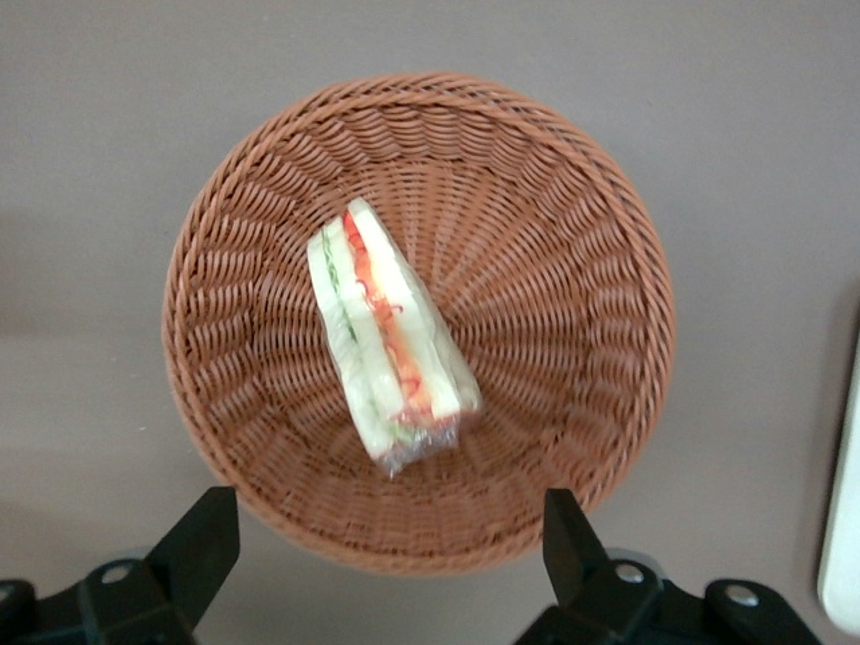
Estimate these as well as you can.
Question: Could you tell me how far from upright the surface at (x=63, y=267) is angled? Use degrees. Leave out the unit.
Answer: 90

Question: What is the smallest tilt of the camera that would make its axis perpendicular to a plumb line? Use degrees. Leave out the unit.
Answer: 80

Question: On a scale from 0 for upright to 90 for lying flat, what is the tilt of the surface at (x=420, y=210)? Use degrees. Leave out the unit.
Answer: 78

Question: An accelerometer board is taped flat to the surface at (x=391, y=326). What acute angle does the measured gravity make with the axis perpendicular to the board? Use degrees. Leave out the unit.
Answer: 43

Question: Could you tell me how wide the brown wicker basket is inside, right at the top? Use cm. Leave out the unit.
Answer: 27.3

